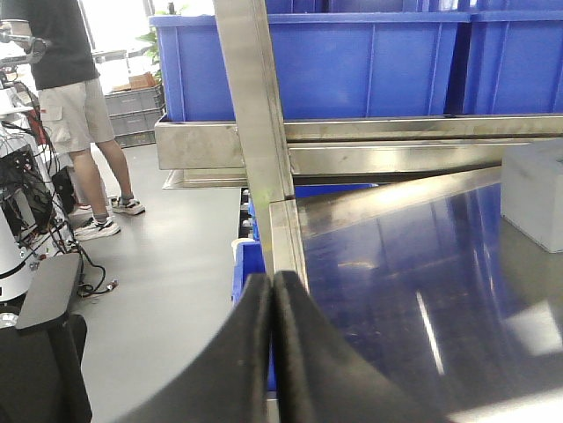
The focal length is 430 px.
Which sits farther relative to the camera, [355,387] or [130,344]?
[130,344]

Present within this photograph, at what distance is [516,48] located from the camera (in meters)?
0.65

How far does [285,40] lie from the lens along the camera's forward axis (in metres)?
0.63

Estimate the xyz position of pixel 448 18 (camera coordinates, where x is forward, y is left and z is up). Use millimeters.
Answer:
(620, -247, 246)

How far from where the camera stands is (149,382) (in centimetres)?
144.0

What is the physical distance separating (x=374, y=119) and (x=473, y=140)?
14.8 cm

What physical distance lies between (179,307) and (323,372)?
1.83 metres

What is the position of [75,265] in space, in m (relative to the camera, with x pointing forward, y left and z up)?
(0.834, 0.379, -0.140)

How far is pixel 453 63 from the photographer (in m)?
0.71

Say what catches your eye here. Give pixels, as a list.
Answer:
- person (70, 98)

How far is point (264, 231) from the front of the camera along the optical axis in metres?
0.64

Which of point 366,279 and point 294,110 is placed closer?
point 366,279

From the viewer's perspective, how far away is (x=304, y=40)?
62.8cm

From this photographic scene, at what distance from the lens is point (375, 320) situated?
0.38 metres

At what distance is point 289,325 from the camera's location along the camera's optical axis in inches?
3.56

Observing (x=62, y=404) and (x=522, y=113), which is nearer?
(x=522, y=113)

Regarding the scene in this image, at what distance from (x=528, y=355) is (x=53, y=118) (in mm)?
2222

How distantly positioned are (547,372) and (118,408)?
1.37 meters
